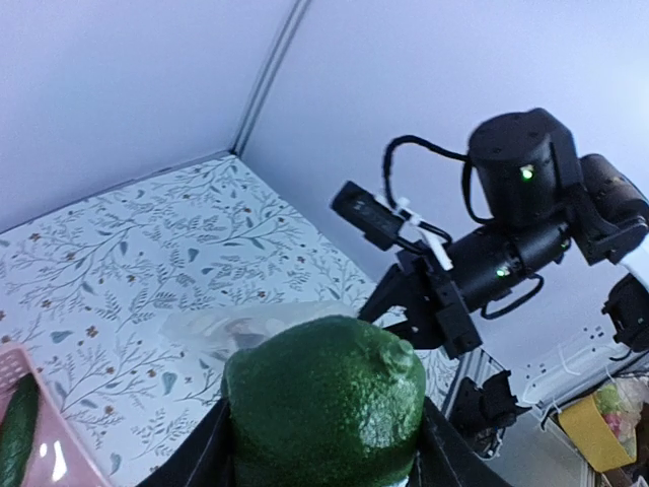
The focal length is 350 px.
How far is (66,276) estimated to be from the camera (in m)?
0.408

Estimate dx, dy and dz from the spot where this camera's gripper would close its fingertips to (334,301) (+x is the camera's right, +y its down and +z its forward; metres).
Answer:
(0.023, 0.063, 0.530)

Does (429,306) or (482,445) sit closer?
(429,306)

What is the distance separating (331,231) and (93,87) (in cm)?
55.8

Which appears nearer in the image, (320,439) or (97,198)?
(320,439)

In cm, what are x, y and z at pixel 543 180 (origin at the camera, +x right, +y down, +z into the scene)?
(13.7, -3.6, 18.2)

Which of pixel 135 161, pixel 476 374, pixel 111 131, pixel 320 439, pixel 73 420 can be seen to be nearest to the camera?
pixel 320 439

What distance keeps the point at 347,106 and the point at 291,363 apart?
2.178 feet

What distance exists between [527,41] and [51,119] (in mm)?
764

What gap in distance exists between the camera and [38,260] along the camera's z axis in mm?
396

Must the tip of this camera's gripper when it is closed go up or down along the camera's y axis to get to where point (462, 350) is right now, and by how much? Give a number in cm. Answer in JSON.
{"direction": "down", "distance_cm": 2.7}

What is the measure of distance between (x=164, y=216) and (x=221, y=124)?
27.6cm

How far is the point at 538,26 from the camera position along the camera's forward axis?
429 mm

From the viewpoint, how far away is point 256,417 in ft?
0.243

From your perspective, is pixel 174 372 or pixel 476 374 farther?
pixel 476 374

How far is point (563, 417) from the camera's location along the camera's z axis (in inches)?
24.88

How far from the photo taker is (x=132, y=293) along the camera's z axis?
0.449 m

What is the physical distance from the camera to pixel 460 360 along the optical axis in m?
0.669

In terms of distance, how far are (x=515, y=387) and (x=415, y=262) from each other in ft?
1.223

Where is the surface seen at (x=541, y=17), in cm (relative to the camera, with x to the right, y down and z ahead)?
(37.2, -37.4, 42.1)

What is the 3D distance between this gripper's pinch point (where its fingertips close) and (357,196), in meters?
0.166

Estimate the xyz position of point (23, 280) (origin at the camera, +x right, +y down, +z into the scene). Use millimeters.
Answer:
(-424, 59, 364)

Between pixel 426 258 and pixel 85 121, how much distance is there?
0.521m

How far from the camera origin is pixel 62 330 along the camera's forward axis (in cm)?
35.7

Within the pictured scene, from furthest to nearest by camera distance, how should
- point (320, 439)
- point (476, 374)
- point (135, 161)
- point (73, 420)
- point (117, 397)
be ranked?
point (476, 374) > point (135, 161) > point (117, 397) > point (73, 420) > point (320, 439)

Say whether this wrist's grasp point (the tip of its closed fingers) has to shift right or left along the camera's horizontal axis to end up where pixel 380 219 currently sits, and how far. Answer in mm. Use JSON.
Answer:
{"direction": "right", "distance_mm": 41}

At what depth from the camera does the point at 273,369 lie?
0.080 m
